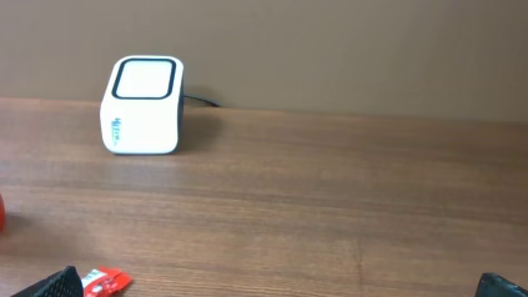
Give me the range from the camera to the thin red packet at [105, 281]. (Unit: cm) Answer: 30.5
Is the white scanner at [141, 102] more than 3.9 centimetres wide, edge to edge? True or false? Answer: true
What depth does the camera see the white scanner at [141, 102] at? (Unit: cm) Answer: 47.6
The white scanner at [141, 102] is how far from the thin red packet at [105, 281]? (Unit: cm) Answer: 23.1
